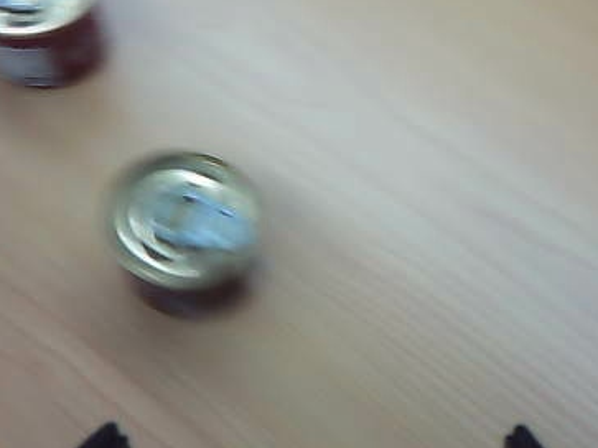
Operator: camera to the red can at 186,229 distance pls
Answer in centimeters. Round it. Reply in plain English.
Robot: In camera coordinates, the red can at 186,229 has a depth of 27 cm.
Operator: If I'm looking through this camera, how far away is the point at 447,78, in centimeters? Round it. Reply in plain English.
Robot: The camera is separated from the point at 447,78 by 36 cm.
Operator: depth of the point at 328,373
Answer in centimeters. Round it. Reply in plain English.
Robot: The estimated depth of the point at 328,373 from the camera is 29 cm.
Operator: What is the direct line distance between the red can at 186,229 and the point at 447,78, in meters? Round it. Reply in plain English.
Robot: From the red can at 186,229 to the point at 447,78 it is 0.16 m.
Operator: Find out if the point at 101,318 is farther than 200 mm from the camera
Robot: Yes
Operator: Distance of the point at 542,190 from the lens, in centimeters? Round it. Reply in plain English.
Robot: The estimated depth of the point at 542,190 from the camera is 33 cm.
